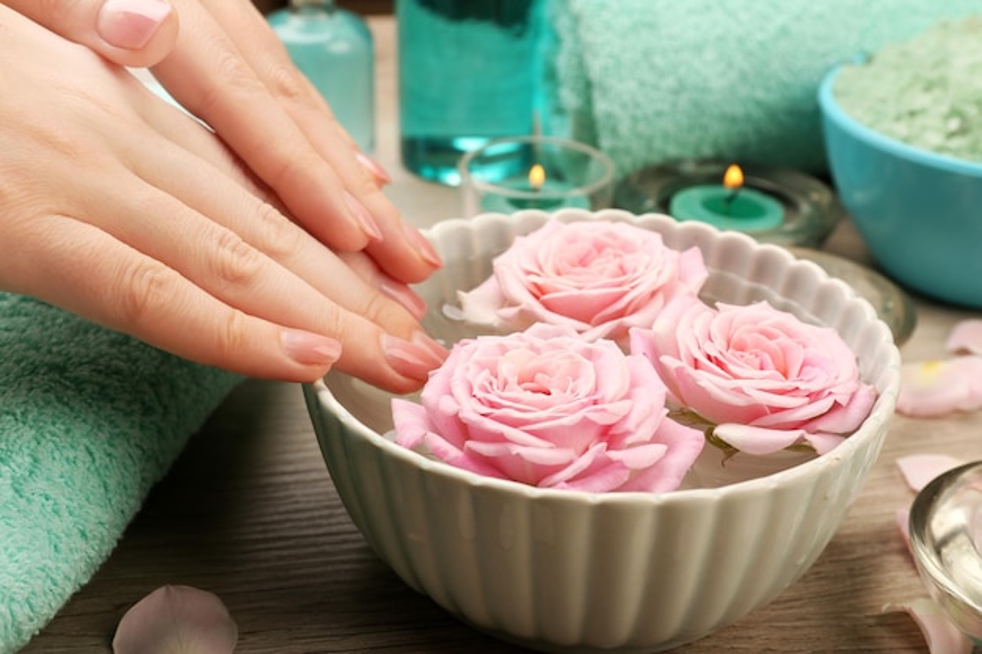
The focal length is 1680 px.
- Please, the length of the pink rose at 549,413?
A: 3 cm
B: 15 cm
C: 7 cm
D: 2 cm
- C
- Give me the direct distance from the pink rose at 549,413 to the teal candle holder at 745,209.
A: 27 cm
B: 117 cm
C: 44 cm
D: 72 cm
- A
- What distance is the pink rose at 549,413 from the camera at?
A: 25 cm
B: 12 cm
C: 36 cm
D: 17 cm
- C
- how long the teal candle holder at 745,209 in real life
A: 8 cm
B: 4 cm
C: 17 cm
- A
